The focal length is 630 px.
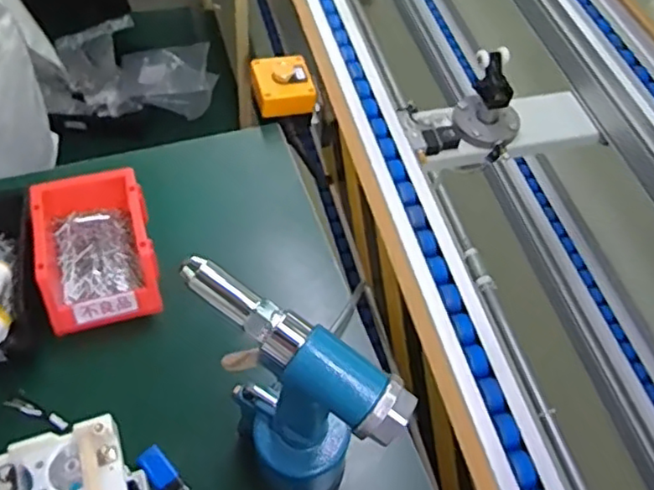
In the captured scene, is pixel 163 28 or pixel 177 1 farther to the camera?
pixel 177 1

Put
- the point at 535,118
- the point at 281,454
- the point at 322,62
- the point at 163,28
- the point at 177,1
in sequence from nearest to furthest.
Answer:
the point at 281,454 < the point at 322,62 < the point at 535,118 < the point at 163,28 < the point at 177,1

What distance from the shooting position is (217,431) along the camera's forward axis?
59.9cm

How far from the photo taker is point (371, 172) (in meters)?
0.840

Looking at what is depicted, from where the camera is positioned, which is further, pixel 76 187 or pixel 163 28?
pixel 163 28

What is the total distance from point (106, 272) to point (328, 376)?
38.0 cm

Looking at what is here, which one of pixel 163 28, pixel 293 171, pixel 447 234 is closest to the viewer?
pixel 293 171

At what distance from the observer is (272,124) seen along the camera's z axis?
0.860 m

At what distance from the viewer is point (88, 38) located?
1.680 m

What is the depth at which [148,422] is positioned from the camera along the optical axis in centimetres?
62.1

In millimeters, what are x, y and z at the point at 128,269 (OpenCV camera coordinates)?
(-215, 27, 680)

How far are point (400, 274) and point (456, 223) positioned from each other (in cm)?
71.0

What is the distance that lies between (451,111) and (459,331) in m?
0.486

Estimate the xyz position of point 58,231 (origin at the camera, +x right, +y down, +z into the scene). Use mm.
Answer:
(-291, -15, 681)

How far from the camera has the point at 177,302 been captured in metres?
0.663

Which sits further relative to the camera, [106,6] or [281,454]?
[106,6]

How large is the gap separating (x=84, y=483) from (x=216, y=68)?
1603mm

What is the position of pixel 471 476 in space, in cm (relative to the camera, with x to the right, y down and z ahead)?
(14.0, 22.5, 60.9)

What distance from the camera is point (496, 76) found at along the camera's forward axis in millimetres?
985

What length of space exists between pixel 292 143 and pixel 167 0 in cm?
192.4

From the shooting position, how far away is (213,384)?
623mm

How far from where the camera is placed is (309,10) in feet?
3.323

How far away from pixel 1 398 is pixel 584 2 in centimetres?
111.6
